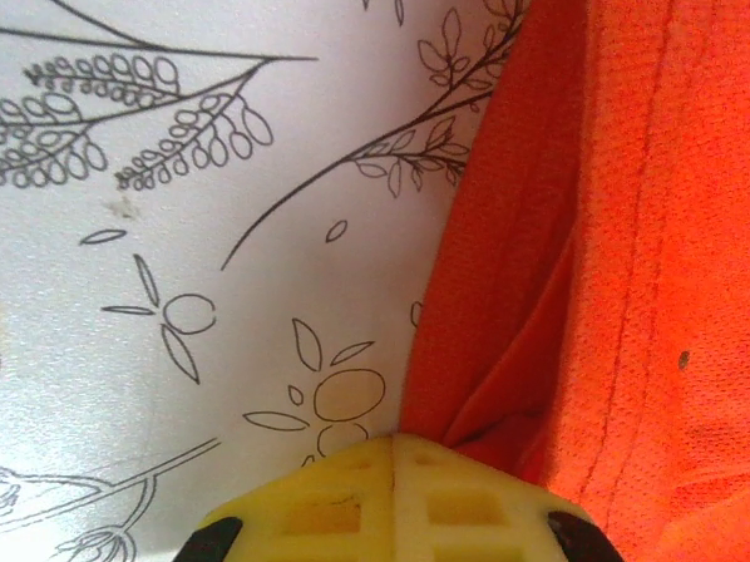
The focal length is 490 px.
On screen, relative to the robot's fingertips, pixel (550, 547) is lower.
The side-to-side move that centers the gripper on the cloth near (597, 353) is 3cm to the right.
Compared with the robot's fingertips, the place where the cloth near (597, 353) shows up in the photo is higher.
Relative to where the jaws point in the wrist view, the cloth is 3cm up.
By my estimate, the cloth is 8cm from the camera.
